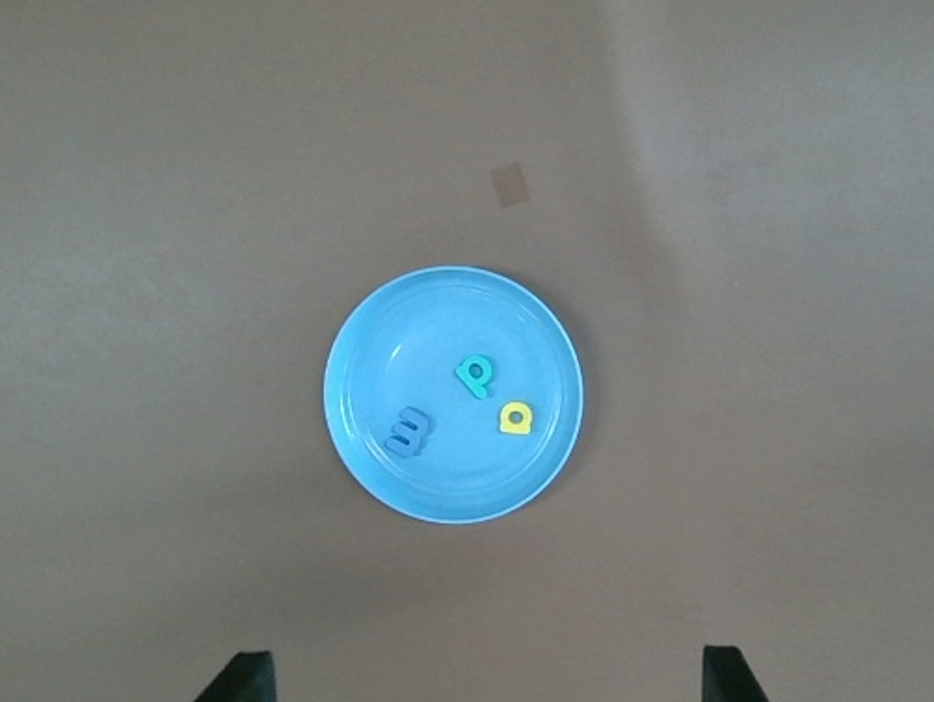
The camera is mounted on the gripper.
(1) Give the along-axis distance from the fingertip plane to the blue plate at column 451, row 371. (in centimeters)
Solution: approx. 40.8 cm
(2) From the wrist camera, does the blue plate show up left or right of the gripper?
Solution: left
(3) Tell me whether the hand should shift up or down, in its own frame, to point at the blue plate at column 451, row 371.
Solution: up
